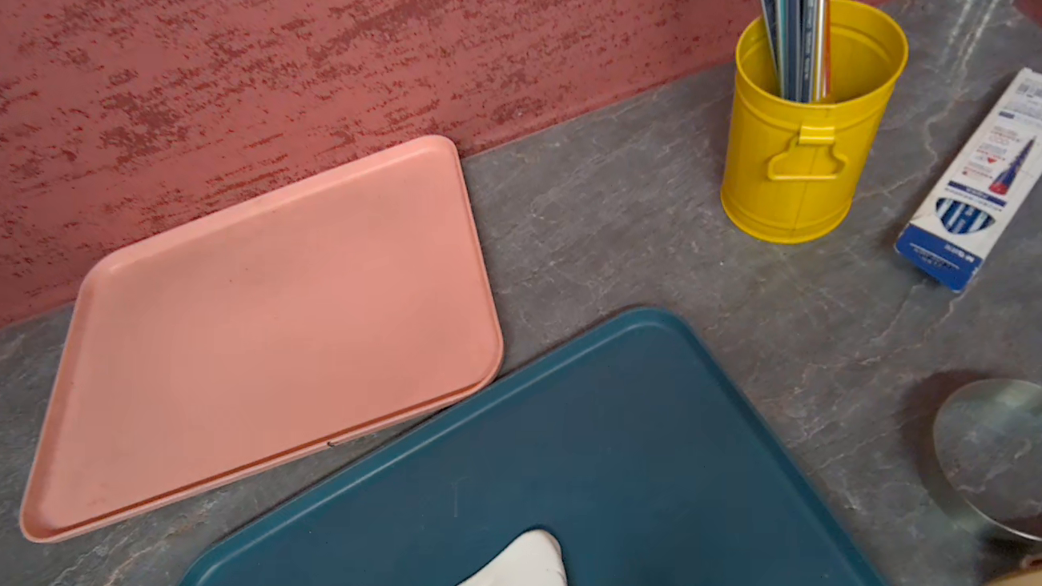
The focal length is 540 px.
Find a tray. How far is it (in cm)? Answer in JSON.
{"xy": [299, 319], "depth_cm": 45.0}
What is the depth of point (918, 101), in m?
0.429
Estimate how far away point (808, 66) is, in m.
0.326
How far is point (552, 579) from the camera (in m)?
0.305
